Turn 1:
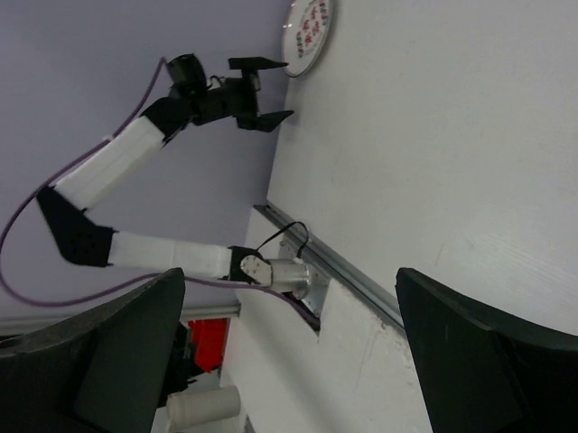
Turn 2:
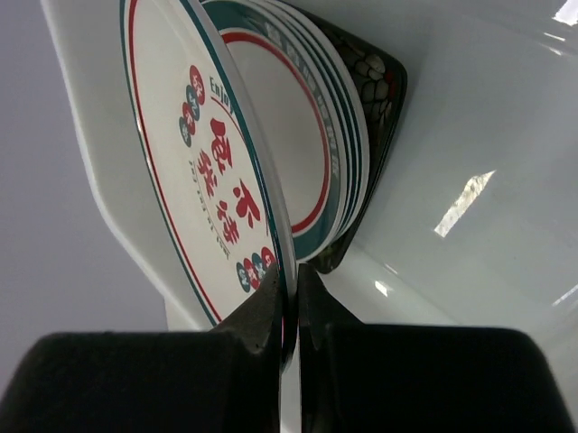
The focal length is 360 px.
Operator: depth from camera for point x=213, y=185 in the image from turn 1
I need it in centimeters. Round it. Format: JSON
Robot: {"value_cm": 88}
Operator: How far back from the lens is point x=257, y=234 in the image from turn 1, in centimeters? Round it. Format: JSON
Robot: {"value_cm": 90}
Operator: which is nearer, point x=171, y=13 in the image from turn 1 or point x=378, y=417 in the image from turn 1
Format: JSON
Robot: {"value": "point x=378, y=417 in the image from turn 1"}
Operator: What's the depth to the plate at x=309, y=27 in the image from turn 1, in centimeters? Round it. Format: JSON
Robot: {"value_cm": 74}
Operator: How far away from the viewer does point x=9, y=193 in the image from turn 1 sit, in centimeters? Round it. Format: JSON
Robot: {"value_cm": 70}
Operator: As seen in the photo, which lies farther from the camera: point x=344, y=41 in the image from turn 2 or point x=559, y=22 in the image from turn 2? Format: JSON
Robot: {"value": "point x=344, y=41 in the image from turn 2"}
